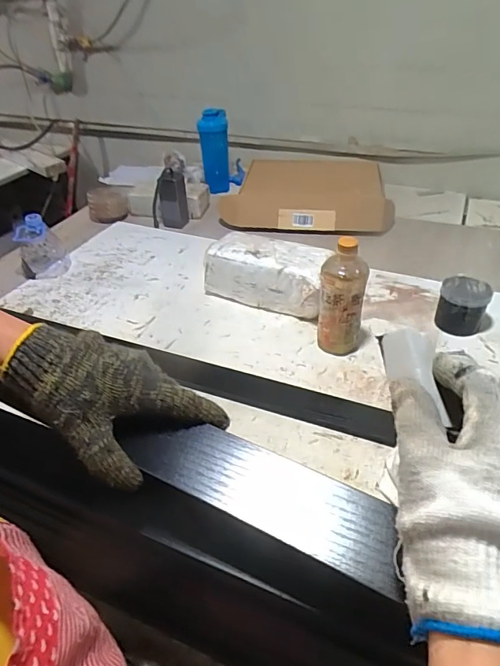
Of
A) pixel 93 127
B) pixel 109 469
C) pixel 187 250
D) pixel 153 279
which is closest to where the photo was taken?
pixel 109 469

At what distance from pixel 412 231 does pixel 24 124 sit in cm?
177.6

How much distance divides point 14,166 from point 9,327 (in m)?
1.849

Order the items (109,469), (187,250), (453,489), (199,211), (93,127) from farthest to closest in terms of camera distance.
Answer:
(93,127) > (199,211) > (187,250) > (109,469) > (453,489)

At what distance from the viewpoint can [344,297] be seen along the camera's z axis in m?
0.714

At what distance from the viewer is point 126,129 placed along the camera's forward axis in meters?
1.921

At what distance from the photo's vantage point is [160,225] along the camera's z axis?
1.273 metres

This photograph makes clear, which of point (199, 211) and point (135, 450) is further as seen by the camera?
point (199, 211)

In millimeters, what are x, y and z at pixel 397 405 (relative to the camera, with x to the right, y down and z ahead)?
(92, 46, 290)

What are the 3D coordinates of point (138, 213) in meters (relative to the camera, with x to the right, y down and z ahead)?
(-0.318, -0.341, 1.329)

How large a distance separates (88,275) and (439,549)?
3.221ft

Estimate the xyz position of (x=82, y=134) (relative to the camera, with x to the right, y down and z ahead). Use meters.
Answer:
(-0.731, -0.866, 2.027)

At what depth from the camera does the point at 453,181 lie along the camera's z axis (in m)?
1.379

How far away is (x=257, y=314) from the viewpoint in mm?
912

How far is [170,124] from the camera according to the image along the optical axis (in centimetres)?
181.7

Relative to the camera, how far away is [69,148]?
205.6cm

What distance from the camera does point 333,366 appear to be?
0.769 m

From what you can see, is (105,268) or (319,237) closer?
(105,268)

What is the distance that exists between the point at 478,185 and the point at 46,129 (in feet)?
5.808

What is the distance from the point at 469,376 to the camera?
0.273m

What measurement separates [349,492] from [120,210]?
1189mm

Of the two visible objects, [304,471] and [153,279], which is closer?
[304,471]

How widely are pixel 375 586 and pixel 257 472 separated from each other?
106 mm
